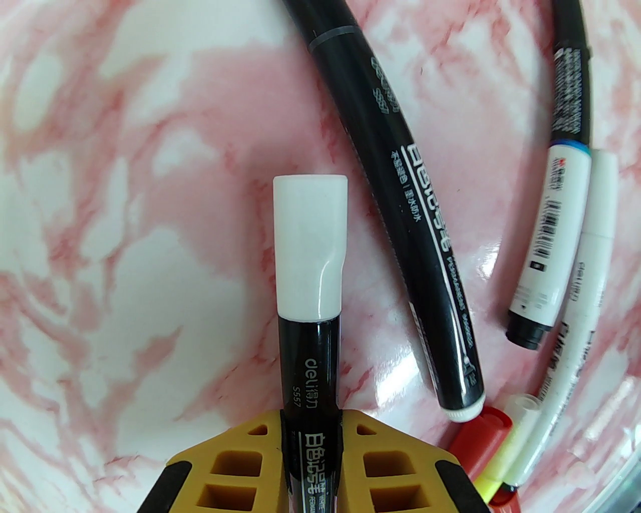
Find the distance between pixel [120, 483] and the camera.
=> ~9.8 cm
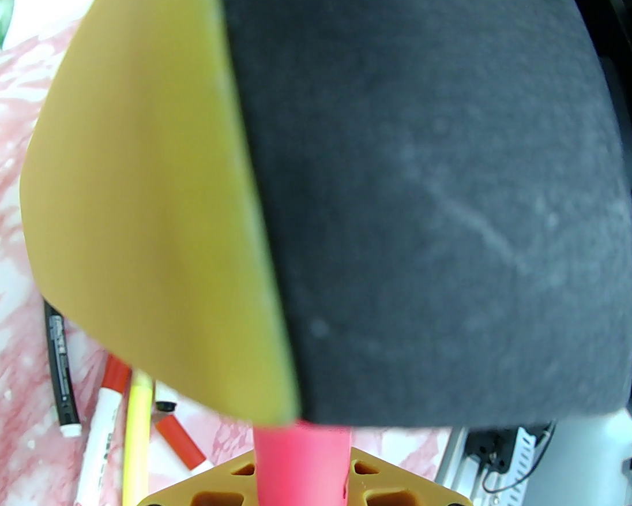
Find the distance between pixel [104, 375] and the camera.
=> ~21.6 cm
